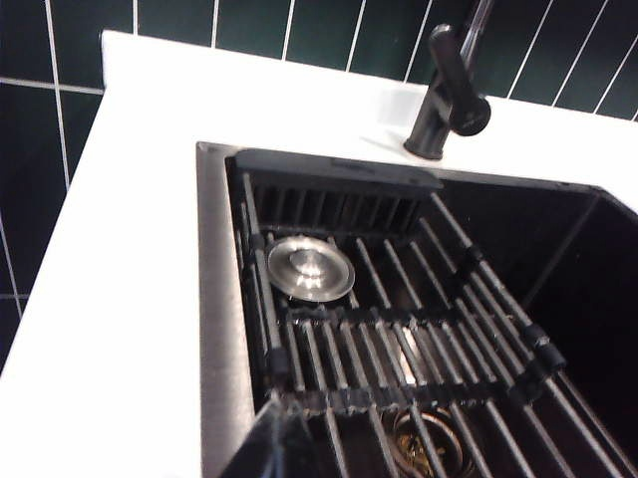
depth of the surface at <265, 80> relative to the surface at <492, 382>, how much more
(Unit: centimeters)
~16.1 cm
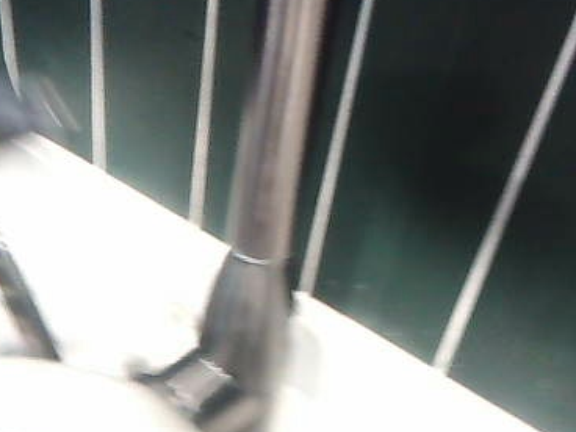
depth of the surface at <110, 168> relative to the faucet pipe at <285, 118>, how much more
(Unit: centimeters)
~21.8 cm
